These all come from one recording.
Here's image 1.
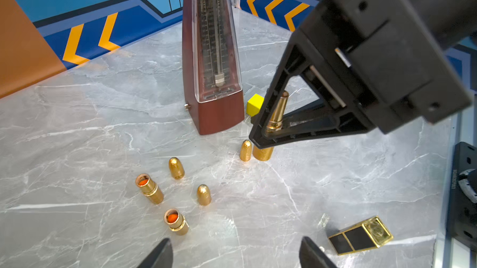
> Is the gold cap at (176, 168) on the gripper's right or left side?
left
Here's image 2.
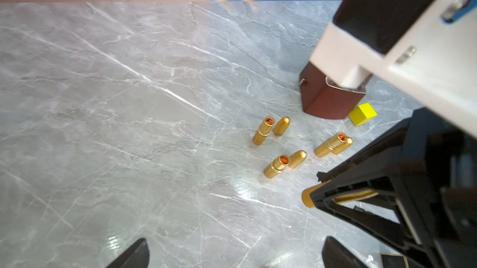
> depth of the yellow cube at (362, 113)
0.343 metres
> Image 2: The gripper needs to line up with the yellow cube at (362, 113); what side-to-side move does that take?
right by 0.242 metres
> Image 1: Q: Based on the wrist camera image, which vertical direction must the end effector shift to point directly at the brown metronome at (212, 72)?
up
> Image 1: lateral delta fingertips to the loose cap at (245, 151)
right by 0.013 metres
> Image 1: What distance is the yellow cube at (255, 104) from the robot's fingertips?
0.268 metres
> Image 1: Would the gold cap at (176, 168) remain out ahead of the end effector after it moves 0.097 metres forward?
yes
